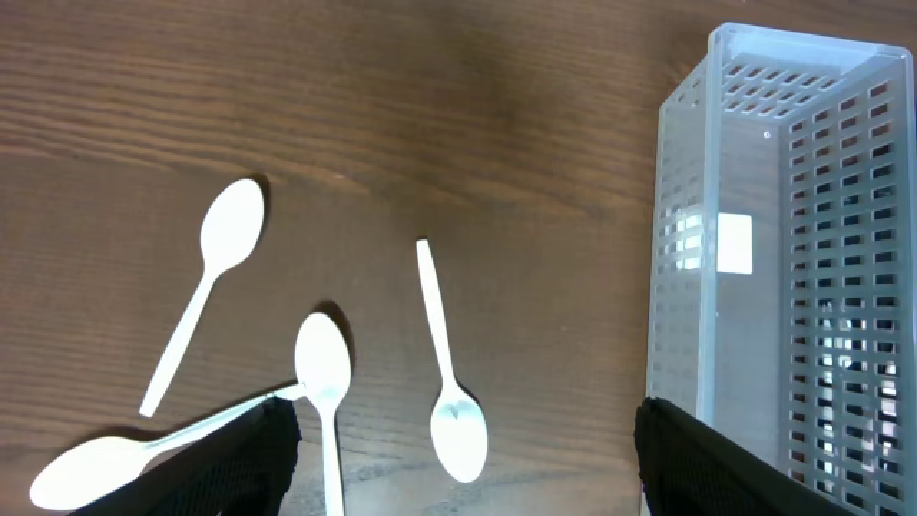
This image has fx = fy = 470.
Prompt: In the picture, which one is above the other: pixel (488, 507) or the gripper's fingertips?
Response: the gripper's fingertips

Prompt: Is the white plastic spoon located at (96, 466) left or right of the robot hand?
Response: left

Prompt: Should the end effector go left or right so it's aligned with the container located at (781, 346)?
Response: right

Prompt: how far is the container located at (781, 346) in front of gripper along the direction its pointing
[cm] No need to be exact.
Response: roughly 21 centimetres

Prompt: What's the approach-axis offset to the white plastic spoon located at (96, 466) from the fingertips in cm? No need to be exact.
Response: roughly 14 centimetres

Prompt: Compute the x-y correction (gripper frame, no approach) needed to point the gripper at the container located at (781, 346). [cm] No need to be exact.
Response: 24 centimetres right, then 14 centimetres down

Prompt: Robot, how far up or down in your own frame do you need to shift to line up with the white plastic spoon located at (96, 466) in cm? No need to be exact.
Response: 18 centimetres down

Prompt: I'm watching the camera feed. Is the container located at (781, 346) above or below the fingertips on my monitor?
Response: above

